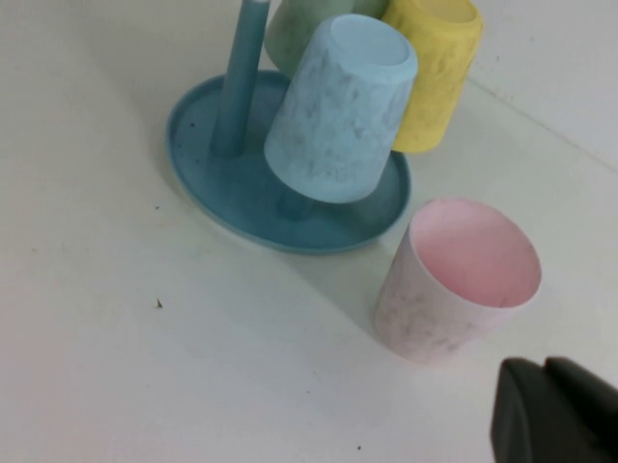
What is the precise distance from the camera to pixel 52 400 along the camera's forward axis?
0.975ft

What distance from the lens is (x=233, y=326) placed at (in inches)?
13.77

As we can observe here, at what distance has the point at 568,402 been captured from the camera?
9.6cm

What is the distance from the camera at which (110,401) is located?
30.4 cm

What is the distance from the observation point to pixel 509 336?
1.324 feet

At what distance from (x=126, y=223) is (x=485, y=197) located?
0.946 ft

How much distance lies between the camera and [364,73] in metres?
0.30

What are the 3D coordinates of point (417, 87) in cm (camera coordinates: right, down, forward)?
(6.9, -9.8, 36.6)

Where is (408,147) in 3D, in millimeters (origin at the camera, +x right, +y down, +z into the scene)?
(69, -66, 396)

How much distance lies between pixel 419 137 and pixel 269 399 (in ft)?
0.64

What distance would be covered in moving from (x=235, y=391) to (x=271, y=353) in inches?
1.28

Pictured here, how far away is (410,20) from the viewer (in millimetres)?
346

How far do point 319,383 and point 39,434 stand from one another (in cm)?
14.8

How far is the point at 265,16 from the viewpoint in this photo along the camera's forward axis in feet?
1.15

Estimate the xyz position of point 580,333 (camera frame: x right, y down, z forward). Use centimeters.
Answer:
(19.6, 6.4, 42.4)

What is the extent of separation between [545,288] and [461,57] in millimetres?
190

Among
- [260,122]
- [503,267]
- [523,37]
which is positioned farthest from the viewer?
[523,37]

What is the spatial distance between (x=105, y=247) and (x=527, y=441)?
12.32 inches

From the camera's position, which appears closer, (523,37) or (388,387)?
(388,387)

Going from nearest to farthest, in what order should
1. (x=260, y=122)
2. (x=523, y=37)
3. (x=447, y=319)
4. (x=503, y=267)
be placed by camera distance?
(x=447, y=319)
(x=503, y=267)
(x=260, y=122)
(x=523, y=37)

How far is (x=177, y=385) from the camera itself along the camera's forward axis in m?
0.32

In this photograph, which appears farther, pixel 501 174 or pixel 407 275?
pixel 501 174

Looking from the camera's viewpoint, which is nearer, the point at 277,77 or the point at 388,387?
the point at 388,387
